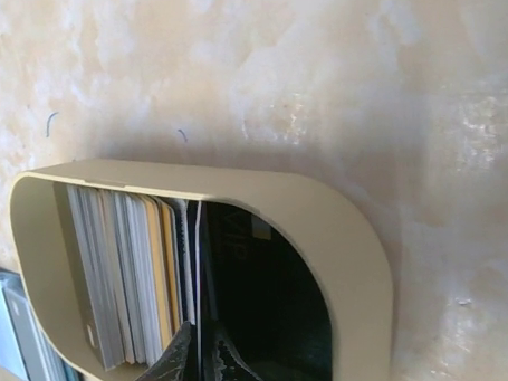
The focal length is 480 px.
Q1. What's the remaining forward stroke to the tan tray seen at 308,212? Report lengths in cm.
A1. 2.2 centimetres

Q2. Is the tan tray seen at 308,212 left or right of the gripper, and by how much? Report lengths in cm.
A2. 3.1 centimetres to the right

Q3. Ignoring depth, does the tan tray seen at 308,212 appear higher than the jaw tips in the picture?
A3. yes

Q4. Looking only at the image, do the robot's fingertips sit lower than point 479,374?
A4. no

